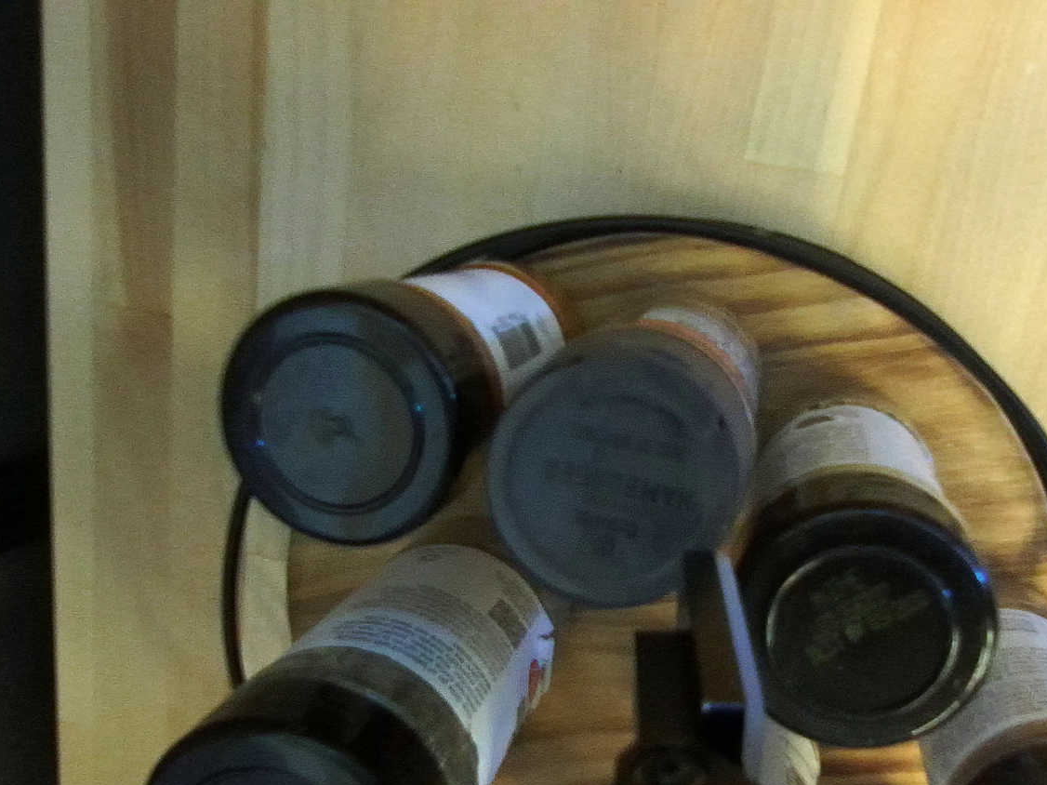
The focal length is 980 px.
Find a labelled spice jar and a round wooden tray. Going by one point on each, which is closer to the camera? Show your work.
Labelled spice jar: at (378, 367), depth ~ 16.0 cm
Round wooden tray: at (838, 347), depth ~ 25.1 cm
Comparison: 16.0 < 25.1
Closer to the camera: labelled spice jar
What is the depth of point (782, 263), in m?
0.247
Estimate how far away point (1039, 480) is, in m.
0.253
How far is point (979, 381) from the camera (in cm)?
25.0
